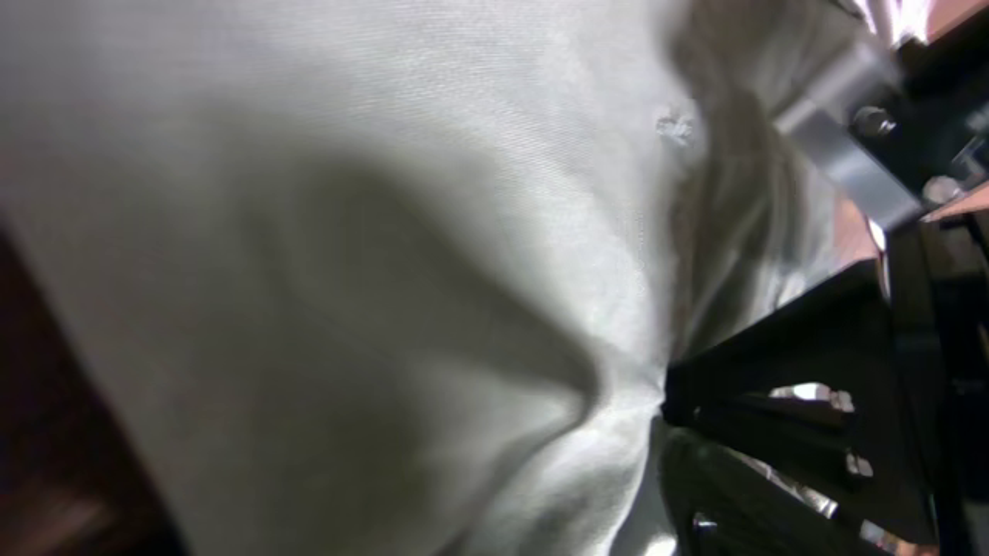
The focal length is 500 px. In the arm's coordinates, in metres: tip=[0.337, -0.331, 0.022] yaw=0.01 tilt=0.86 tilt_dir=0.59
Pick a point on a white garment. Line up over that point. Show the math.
White garment: at (387, 241)
Where the gripper would land: (399, 417)
Offset right in the picture ≈ -0.004 m
Offset up in the picture ≈ 0.042 m
Picture right, in the arm's axes = (cos(yaw), sin(yaw)) = (cos(0.01), sin(0.01)) = (1.000, 0.010)
Picture up, in the arm's axes = (-sin(yaw), cos(yaw)) = (-0.010, 1.000)
Move = offset right · picture right + offset up · picture up = -0.004 · (1.000, 0.010) + 0.042 · (-0.010, 1.000) = (-0.004, 0.042) m
Target = tip + move = (0.337, -0.331) + (-0.004, 0.042) = (0.333, -0.289) m
Length of the move = √((-0.004)² + 0.042²) = 0.042 m
Lined up before moving (within 0.02 m)? 0.042 ≥ 0.02, so no
